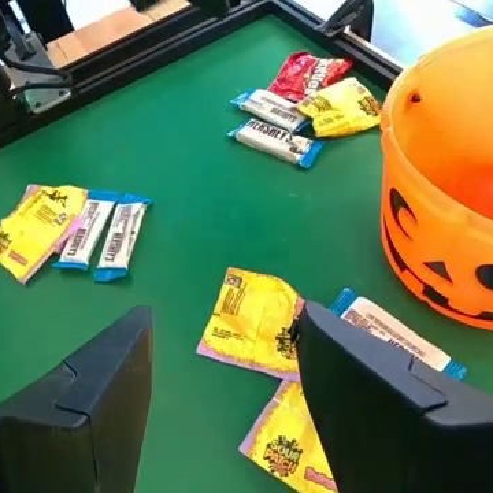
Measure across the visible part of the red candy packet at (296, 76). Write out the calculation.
Real size ≈ 7.3 cm
Edge pixels: (269, 91), (331, 58)
Size in the image = sqrt((331 - 269)^2 + (91 - 58)^2) = 70 px
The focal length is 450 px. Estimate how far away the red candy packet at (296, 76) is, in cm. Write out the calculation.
Distance from the camera = focal length * real size / size in the image = 450 * 7.3 / 70 = 46.9 cm
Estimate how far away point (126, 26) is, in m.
0.615
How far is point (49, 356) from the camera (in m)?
0.364
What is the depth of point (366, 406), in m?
0.071
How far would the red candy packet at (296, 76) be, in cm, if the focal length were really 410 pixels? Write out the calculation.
Distance from the camera = focal length * real size / size in the image = 410 * 7.3 / 70 = 42.8 cm
